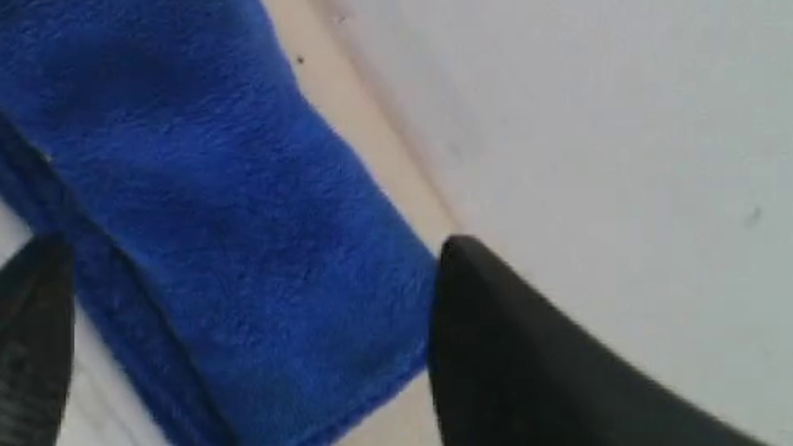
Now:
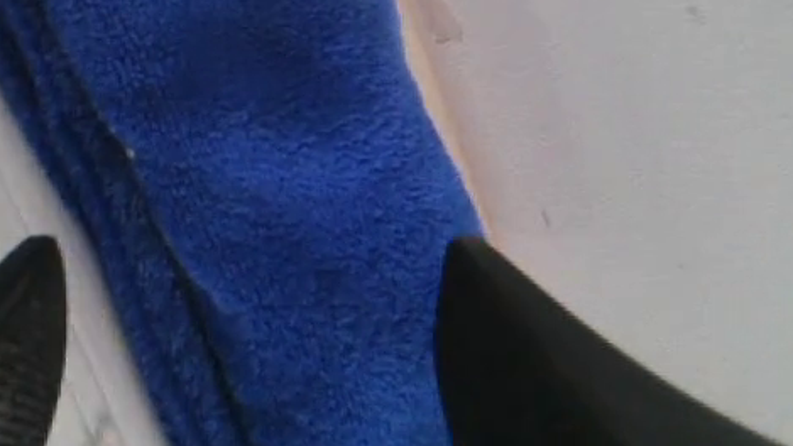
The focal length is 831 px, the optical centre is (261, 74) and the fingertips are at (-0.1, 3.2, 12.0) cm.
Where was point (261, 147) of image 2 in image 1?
[140, 133]
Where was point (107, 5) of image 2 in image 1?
[4, 52]
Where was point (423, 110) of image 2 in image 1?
[286, 79]
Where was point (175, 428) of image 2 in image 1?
[127, 364]
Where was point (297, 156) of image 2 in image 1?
[172, 134]
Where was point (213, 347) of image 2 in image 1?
[152, 299]
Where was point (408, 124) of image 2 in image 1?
[262, 93]
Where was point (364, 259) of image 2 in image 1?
[245, 205]
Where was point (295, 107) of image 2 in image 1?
[163, 98]
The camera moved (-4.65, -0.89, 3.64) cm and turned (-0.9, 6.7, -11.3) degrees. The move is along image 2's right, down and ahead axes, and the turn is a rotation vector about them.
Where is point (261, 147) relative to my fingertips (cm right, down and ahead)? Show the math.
In image 1: (140, 133)
Lens distortion: small
With the camera's turn undone = (140, 133) rotated by (0.9, -6.7, 11.3) degrees = (31, 86)
Parallax in x = 31 − 261 = -230 px
Pixels from centre = 31 − 261 = -230 px
Depth = (focal length × move right − pixels from centre × move ahead) / parallax = (831 × (-4.65) − (-230) × 3.64) / (-230) = (-3864.15 − (-837.2)) / (-230) = -3026.95 / (-230) = 13.2 cm
Right of the camera = (x − centre x) × depth / focal length = (261 − 261) × 13.2 / 831 = 0.0 cm
Down from the camera = (y − centre y) × depth / focal length = (147 − 74) × 13.2 / 831 = 1.2 cm
From the fingertips = (right, down, depth) − fingertips = (0.0, 1.2, 13.2) − (-0.1, 3.2, 12.0) = (0.1, -2.0, 1.2) cm
If I closed now, would that point be between the fingertips? no
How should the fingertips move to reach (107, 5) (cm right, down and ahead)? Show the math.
In image 1: (4, 52)
Lens distortion: small
With the camera's turn undone = (4, 52) rotated by (0.9, -6.7, 11.3) degrees = (-95, -24)
Parallax in x = -95 − 107 = -202 px
Pixels from centre = -95 − 261 = -356 px
Depth = (focal length × move right − pixels from centre × move ahead) / parallax = (831 × (-4.65) − (-356) × 3.64) / (-202) = (-3864.15 − (-1295.84)) / (-202) = -2568.31 / (-202) = 12.7 cm
Right of the camera = (x − centre x) × depth / focal length = (107 − 261) × 12.7 / 831 = -2.4 cm
Down from the camera = (y − centre y) × depth / focal length = (5 − 74) × 12.7 / 831 = -1.1 cm
From the fingertips = (right, down, depth) − fingertips = (-2.4, -1.1, 12.7) − (-0.1, 3.2, 12.0) = (-2.3, -4.3, 0.7) cm
If I closed now, would that point be between the fingertips? no
